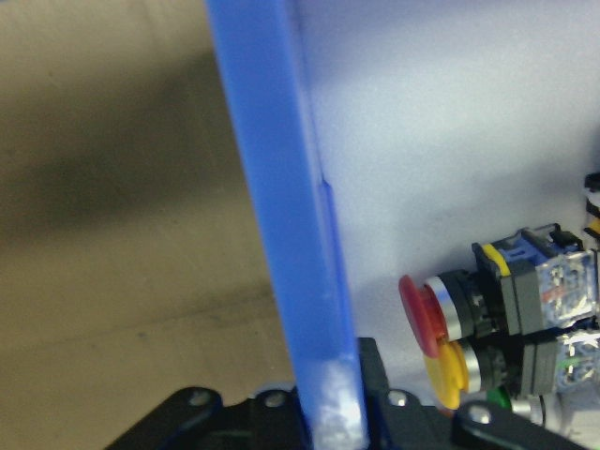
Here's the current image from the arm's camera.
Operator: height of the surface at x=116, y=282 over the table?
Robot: 0.000 meters
